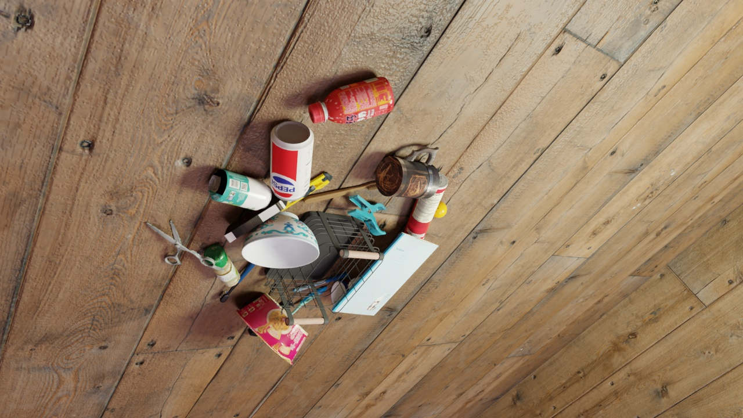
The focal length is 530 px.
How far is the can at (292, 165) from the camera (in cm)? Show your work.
Opposite edges: (292, 121), (291, 201)
Actual span ≈ 13.7 cm
Span in pixels = √((292 - 291)² + (201 - 121)²) = 80 px
Depth = focal length · actual span / span in pixels = 530 · 13.7 / 80 = 90.8 cm
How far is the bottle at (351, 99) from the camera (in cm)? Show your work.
Opposite edges: (309, 115), (392, 92)
Actual span ≈ 14.3 cm
Span in pixels = √((392 - 309)² + (115 - 92)²) = 86 px
Depth = focal length · actual span / span in pixels = 530 · 14.3 / 86 = 88.1 cm
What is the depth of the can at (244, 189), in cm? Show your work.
Opposite edges: (208, 182), (271, 199)
Actual span ≈ 11.2 cm
Span in pixels = √((271 - 208)² + (199 - 182)²) = 65 px
Depth = focal length · actual span / span in pixels = 530 · 11.2 / 65 = 91.3 cm
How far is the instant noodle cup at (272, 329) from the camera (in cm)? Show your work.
Opposite edges: (239, 309), (292, 362)
Actual span ≈ 17.2 cm
Span in pixels = √((292 - 239)² + (362 - 309)²) = 75 px
Depth = focal length · actual span / span in pixels = 530 · 17.2 / 75 = 121.5 cm
